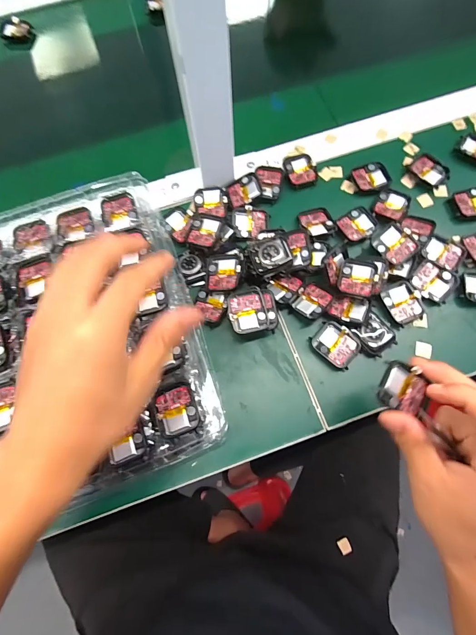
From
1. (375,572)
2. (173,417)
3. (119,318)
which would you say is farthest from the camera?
(375,572)

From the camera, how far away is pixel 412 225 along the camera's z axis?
37.3 cm

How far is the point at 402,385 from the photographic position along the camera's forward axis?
0.817ft

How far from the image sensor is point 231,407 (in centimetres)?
32.4

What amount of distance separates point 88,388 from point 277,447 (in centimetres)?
19.8

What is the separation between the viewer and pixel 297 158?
403 mm

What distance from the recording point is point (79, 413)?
0.592ft

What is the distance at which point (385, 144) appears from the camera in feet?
1.37

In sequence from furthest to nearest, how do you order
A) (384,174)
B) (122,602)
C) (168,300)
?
1. (122,602)
2. (384,174)
3. (168,300)

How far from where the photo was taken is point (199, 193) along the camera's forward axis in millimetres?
387

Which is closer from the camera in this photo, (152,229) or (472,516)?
(472,516)

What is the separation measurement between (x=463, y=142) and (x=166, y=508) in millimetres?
738

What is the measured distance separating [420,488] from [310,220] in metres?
0.28

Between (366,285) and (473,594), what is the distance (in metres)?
0.26

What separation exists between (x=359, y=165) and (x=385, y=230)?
0.332 feet

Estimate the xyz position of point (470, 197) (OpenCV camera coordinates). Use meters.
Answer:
(0.277, -0.142, 0.384)

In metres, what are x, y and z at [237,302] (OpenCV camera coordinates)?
(0.000, -0.015, 0.328)

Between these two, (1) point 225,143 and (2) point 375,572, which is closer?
(1) point 225,143

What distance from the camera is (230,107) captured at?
306mm

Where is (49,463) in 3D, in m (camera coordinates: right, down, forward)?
(-0.105, 0.082, 0.180)

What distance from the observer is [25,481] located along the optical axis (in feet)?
0.59

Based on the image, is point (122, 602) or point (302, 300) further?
point (122, 602)

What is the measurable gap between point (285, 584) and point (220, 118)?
511 millimetres
